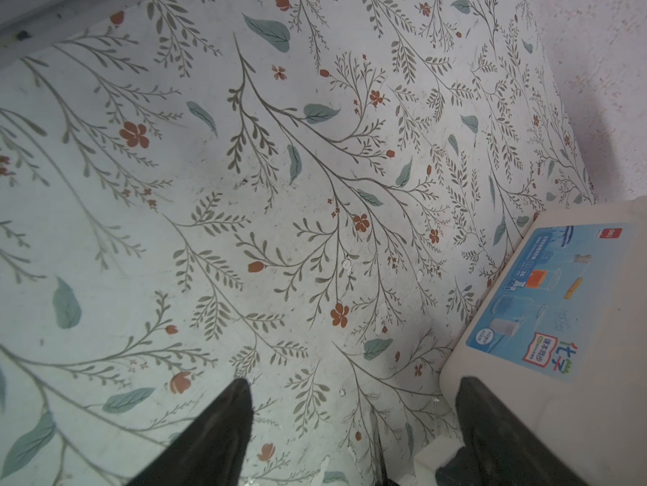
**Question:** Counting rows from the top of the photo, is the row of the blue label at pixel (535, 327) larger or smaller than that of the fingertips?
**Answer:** smaller

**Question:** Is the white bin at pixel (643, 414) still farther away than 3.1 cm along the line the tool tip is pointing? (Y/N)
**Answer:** Y

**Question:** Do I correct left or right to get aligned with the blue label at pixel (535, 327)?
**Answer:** right

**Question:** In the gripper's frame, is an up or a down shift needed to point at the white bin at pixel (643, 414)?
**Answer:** down

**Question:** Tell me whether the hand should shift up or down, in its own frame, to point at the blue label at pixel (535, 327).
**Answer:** down

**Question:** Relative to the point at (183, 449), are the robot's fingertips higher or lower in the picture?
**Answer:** higher

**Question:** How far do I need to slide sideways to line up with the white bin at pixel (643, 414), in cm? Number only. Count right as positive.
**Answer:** 17.7

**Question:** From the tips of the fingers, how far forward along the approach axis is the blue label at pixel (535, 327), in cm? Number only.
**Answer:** 12.8

